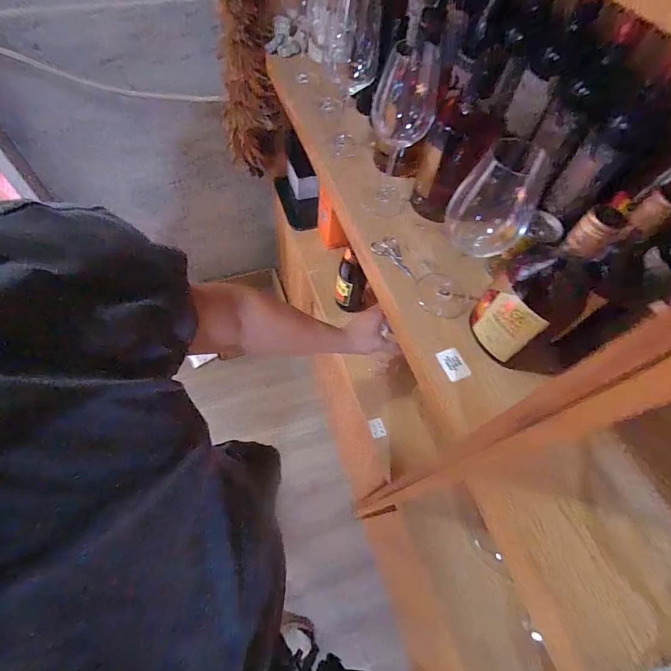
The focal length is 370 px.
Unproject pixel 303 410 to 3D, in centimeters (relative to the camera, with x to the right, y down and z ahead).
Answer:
(-13.7, 30.7, 157.7)

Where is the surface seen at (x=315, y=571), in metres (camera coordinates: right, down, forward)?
(-0.074, 0.815, 1.343)

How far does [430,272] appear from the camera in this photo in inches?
21.00

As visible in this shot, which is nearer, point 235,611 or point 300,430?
point 235,611

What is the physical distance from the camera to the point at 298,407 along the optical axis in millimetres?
1582

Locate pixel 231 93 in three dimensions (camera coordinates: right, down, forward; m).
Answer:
(-0.268, -0.622, 0.896)

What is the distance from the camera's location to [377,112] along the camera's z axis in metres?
0.524

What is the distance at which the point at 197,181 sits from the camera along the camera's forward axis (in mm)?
1195

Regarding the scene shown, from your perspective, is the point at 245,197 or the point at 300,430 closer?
the point at 245,197

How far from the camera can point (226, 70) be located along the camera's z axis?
856 mm

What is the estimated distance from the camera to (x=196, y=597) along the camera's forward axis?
0.277 meters

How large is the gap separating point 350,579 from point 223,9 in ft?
5.418

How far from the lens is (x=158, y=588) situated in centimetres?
25.3

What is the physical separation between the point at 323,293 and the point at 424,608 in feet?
2.430

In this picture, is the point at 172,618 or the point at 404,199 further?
the point at 404,199

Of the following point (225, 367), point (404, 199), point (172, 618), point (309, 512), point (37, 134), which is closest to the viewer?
point (172, 618)

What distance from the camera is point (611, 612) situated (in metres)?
0.361

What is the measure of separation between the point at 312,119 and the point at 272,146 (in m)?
0.296

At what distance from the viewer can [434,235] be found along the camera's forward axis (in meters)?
0.562

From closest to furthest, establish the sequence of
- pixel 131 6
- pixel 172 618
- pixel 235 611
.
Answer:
1. pixel 172 618
2. pixel 235 611
3. pixel 131 6

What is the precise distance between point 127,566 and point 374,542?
1.284 metres

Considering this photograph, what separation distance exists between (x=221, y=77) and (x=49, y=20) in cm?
36.6

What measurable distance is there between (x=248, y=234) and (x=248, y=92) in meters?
0.563
